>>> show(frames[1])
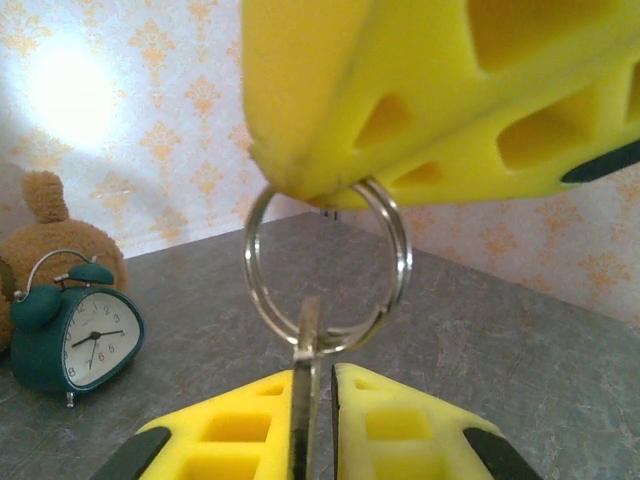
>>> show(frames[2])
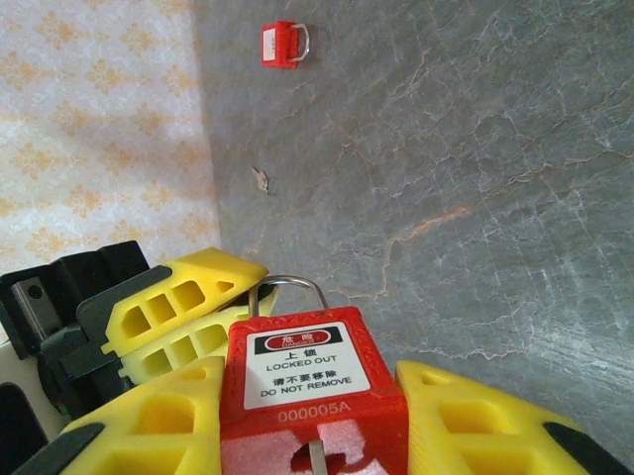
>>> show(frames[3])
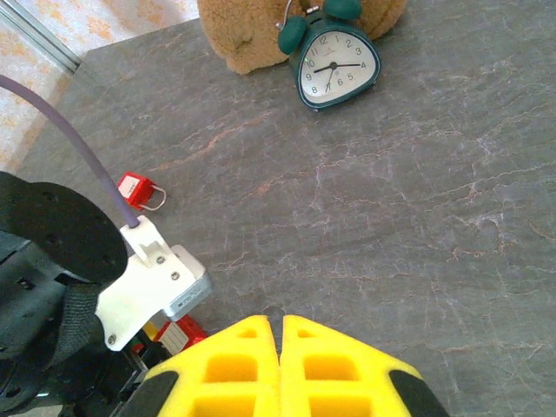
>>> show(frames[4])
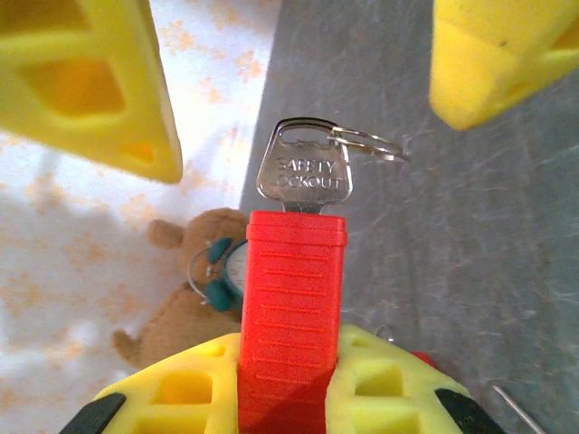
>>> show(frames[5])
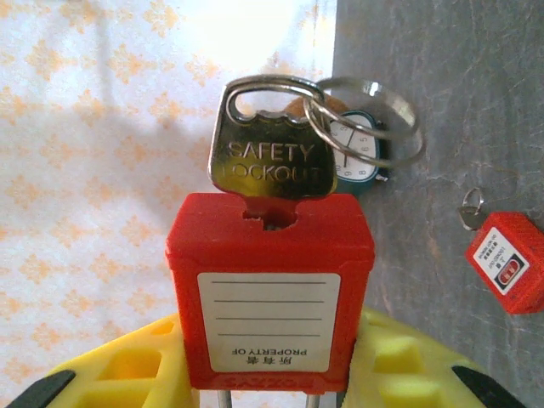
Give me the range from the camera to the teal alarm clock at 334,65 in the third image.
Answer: 331 mm
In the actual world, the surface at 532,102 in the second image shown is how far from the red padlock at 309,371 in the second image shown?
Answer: 166 mm
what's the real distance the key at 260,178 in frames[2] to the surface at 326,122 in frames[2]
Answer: 180 mm
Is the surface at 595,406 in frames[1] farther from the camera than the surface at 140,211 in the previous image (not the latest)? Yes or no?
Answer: No
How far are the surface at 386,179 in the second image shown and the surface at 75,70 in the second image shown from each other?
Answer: 646 mm
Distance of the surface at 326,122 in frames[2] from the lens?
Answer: 341 mm
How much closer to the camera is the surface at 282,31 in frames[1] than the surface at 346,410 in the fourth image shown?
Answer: 21 mm
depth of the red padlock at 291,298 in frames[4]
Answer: 71 mm
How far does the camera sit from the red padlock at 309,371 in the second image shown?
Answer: 84 mm
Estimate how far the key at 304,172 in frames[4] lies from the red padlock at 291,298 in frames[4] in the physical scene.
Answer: 30 mm
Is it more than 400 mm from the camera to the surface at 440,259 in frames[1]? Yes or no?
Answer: Yes
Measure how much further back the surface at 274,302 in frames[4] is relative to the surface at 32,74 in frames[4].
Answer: 28 mm
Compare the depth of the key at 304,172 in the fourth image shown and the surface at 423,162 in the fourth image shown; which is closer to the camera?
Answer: The key at 304,172 in the fourth image shown
